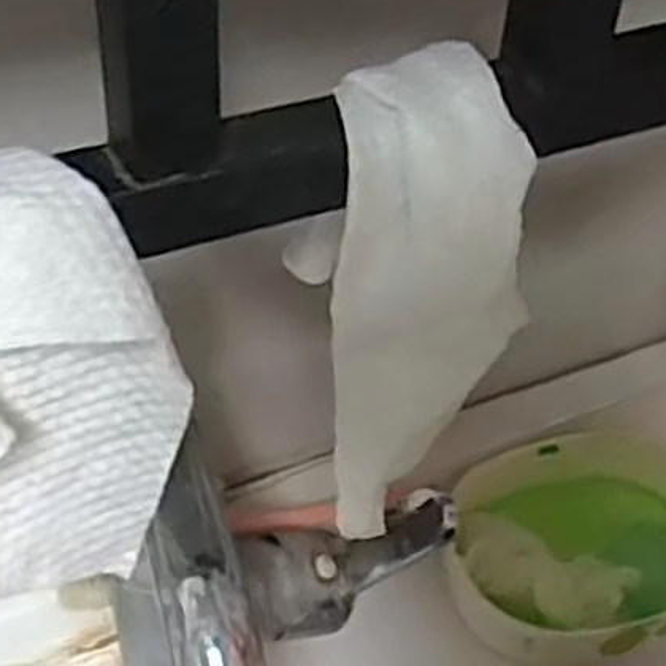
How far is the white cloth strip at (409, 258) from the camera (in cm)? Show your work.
Edges: (409, 52), (380, 535)
True size ≈ 11.1 cm
Size in pixels = sqrt((409 - 380)^2 + (535 - 52)^2) = 484 px
Focal length ≈ 1100 px
Depth = focal length * true size / size in pixels = 1100 * 11.1 / 484 = 25.2 cm
